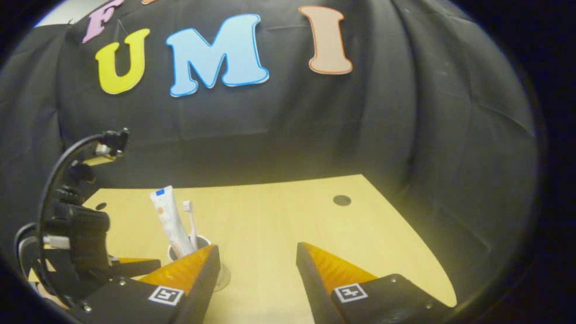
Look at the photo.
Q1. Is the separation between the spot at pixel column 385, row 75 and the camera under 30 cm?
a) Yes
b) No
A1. b

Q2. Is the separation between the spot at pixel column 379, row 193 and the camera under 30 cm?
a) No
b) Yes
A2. a

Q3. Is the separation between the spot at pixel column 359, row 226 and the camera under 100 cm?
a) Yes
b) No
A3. a

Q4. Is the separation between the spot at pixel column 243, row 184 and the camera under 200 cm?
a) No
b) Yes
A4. b

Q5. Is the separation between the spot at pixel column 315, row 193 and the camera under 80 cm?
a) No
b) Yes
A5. b

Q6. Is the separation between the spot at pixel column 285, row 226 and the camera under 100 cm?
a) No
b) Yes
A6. b

